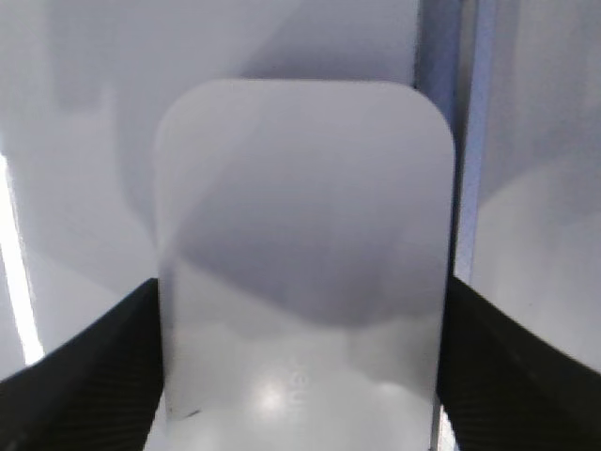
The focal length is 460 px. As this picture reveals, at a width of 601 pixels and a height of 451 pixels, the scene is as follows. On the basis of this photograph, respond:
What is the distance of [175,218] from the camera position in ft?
0.316

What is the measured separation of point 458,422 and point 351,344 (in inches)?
1.12

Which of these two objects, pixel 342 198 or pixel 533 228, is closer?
pixel 342 198

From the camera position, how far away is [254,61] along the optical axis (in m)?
0.122

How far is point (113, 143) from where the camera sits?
0.423ft

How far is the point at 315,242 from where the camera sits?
0.325 feet

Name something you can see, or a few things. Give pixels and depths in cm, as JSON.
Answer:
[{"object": "grey frame rail", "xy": [476, 141], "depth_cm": 12.7}, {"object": "eraser", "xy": [300, 216], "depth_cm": 9.8}]

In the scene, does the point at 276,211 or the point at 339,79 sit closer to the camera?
the point at 276,211

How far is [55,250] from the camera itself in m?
0.139

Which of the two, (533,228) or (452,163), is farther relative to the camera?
(533,228)

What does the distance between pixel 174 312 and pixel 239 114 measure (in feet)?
0.148

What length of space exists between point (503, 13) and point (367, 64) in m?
0.037

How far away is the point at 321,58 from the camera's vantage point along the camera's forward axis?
0.122 metres

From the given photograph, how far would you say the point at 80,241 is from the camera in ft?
0.452

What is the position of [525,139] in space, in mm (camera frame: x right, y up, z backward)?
(62, 19, -130)

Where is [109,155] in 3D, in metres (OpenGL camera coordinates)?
(-0.054, 0.015, -0.130)

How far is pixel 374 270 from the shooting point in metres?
0.101

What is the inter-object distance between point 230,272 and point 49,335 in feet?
0.279
